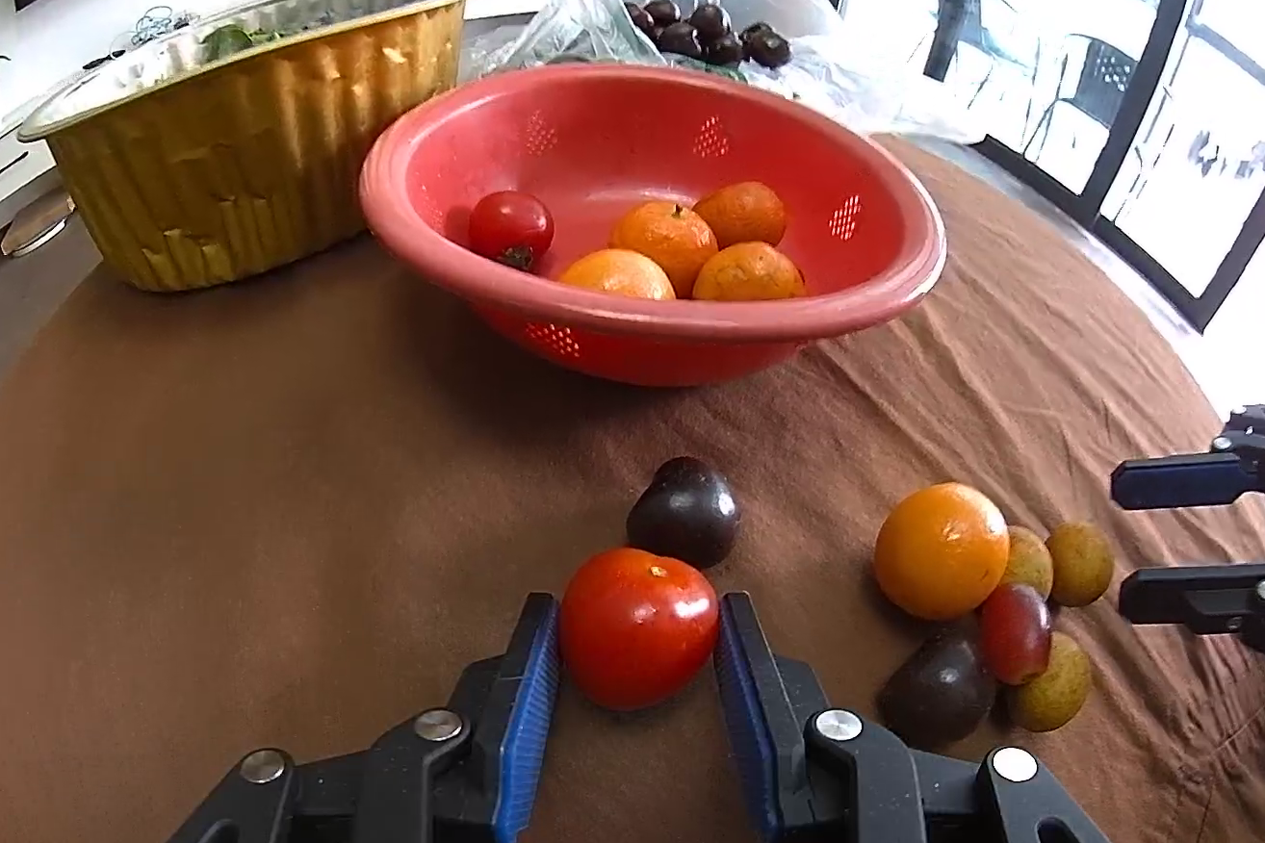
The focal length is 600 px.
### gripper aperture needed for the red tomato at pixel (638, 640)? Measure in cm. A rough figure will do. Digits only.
3

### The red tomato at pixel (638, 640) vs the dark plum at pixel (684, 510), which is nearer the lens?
red tomato

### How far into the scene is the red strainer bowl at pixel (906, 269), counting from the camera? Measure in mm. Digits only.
149

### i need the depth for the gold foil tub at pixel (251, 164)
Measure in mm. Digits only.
163

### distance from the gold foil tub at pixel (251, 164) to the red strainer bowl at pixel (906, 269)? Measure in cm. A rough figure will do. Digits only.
22

